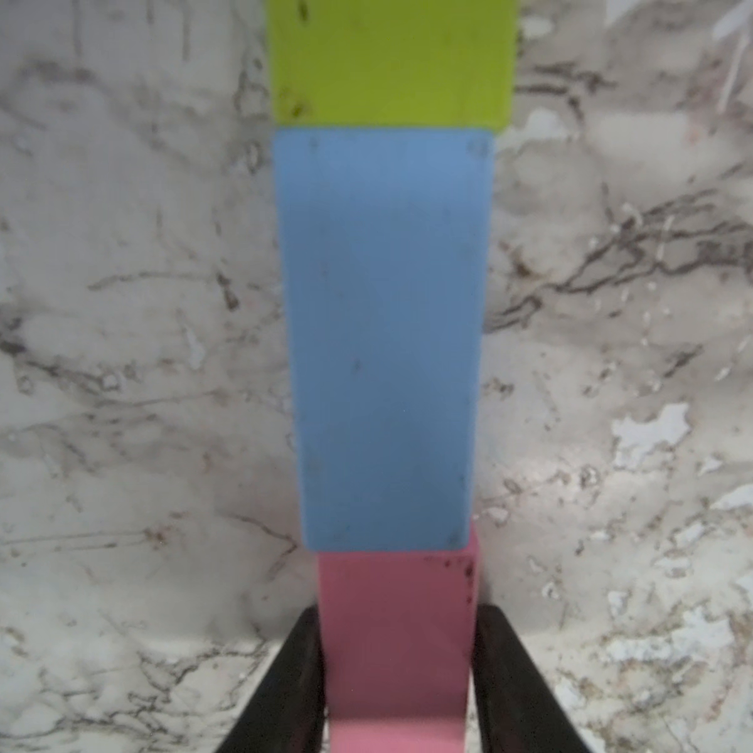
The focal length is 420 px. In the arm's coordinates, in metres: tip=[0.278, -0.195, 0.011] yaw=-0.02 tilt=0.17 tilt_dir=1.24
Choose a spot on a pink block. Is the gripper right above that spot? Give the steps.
Pink block: pixel (396, 600)
Where the gripper would land: (396, 622)
Gap right in the image ≈ 0.000 m
Gap up in the image ≈ 0.021 m
Image right, in the arm's axes = (cos(yaw), sin(yaw)) = (cos(-0.02), sin(-0.02)) = (1.000, -0.020)
Image up, in the arm's axes = (-sin(yaw), cos(yaw)) = (0.020, 1.000)
Move = gap right × image right + gap up × image up = 0.000 × (1.000, -0.020) + 0.021 × (0.020, 1.000) = (0.000, 0.021) m
Goal = tip + move = (0.278, -0.195) + (0.000, 0.021) = (0.278, -0.174) m
Length of the move = √(0.000² + 0.021²) = 0.021 m
Lined up (within 0.02 m)? 0.021 ≥ 0.02, so no
